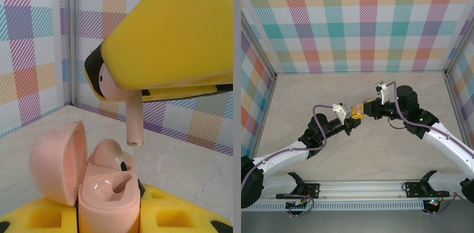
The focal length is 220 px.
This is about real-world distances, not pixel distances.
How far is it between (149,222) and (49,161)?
0.034 meters

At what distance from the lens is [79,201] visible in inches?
2.57

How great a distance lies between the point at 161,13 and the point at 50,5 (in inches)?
29.87

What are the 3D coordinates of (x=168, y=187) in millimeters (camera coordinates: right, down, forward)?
(114, 156, 479)

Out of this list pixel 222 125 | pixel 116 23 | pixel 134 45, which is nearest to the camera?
pixel 134 45

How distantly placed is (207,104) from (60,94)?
0.533 m

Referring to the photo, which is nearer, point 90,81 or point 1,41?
point 90,81

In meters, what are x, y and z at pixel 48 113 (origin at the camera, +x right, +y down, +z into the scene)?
(-0.258, -0.009, 0.810)

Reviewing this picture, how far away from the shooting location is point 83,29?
78.4cm

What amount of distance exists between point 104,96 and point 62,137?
0.067ft

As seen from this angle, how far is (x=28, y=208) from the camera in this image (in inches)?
2.63

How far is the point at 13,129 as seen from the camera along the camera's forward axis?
68.2 cm

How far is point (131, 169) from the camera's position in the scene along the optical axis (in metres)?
0.085

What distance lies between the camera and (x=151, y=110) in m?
0.767

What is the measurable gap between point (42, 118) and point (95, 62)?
70.0cm

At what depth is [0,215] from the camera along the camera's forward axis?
1.243ft

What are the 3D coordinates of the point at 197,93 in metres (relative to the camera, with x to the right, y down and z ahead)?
(0.036, -0.010, 0.099)

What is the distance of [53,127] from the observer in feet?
2.218

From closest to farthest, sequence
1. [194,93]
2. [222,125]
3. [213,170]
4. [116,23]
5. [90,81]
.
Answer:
[90,81]
[194,93]
[213,170]
[222,125]
[116,23]

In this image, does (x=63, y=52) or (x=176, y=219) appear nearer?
(x=176, y=219)

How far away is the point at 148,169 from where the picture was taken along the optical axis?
1.737ft

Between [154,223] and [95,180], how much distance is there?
0.080 feet

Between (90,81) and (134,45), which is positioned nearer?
(134,45)
